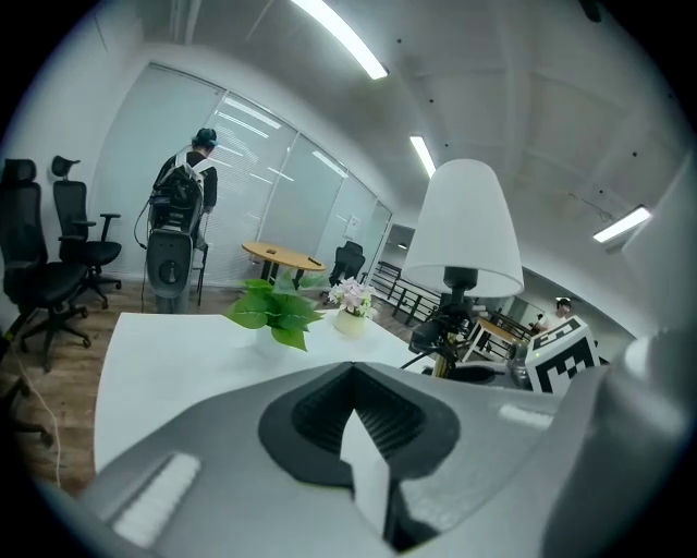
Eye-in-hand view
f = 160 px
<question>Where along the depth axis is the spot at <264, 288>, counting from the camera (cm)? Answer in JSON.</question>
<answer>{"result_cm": 29.5}</answer>
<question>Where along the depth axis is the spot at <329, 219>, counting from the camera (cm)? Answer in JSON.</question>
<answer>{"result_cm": 272.7}</answer>
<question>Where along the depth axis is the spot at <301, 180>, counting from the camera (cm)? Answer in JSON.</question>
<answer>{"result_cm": 208.0}</answer>
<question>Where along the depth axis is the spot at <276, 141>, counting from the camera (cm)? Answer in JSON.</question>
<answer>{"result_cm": 159.4}</answer>
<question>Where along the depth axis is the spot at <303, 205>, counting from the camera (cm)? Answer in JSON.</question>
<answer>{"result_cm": 227.7}</answer>
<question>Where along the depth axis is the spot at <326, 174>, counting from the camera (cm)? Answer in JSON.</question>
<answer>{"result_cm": 229.8}</answer>
